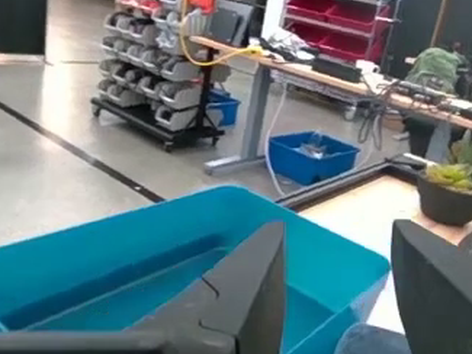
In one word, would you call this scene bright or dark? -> Bright
how much to move the arm left or right and up or down so it lines up with the blue bin at pixel (151, 277)
Reply in plain English. -> To center the blue bin at pixel (151, 277) on the tool axis, the gripper moves 13.6 cm to the left and 17.2 cm down.
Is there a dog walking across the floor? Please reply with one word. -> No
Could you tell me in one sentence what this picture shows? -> A dark two-fingered gripper hovers by a teal plastic bin in a workshop, with a potted plant on a table to the right and a cluttered workbench, a rack of small grey bins and shelves of red bins in the background.
Compute the distance along the gripper's forward axis from the finger tips to the blue bin at pixel (151, 277). Reply in plain English. -> The blue bin at pixel (151, 277) lies ahead of the gripper tips, along the gripper axis, by 24.3 cm.
